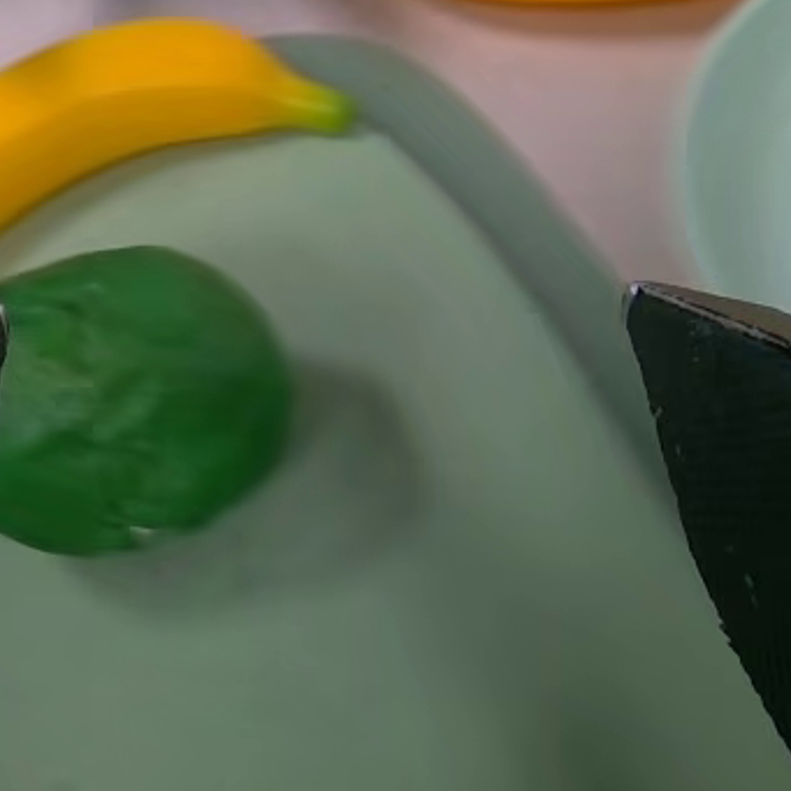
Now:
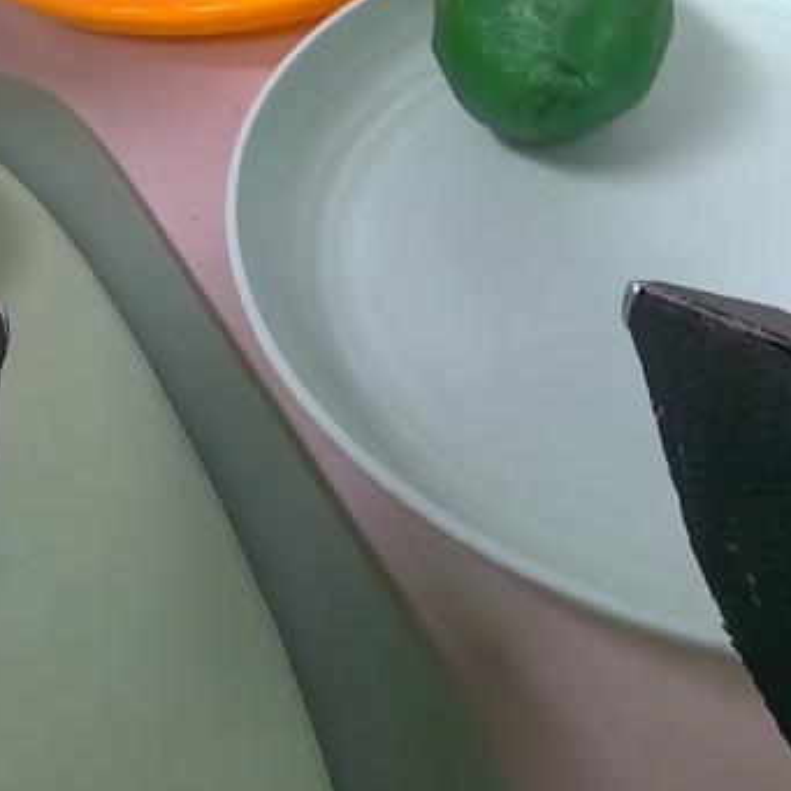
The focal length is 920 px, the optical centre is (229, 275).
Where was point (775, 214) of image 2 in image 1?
out of view
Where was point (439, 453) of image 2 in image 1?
out of view
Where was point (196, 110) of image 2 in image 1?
[580, 84]
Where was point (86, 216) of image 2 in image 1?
[471, 193]
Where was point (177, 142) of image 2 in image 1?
[562, 118]
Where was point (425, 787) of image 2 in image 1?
out of view
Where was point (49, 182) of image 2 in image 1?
[429, 154]
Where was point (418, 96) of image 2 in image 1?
out of view
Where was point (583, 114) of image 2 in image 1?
out of view
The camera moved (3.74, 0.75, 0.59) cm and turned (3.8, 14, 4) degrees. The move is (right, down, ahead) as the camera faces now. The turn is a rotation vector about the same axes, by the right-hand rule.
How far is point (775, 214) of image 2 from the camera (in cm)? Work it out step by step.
In image 1: out of view, so can't triangulate
Estimated depth ≈ 19.8 cm
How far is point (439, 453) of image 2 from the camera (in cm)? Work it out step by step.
In image 1: out of view, so can't triangulate
Estimated depth ≈ 16.6 cm
